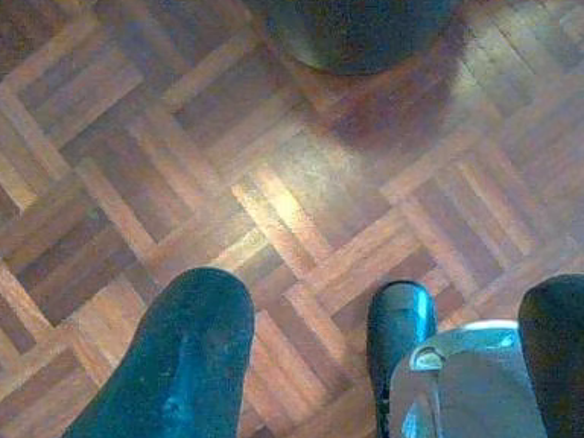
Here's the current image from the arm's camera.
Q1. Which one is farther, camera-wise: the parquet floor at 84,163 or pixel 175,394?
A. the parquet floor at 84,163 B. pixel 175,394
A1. A

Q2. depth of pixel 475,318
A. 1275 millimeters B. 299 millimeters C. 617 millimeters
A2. C

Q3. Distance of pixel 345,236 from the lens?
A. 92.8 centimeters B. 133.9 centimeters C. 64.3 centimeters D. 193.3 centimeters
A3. C

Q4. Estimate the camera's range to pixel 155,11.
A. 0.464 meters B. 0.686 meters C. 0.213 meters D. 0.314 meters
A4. B

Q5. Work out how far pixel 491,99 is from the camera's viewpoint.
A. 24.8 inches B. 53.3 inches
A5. A

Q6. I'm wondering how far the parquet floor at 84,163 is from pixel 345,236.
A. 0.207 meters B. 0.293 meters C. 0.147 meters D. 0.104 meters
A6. B

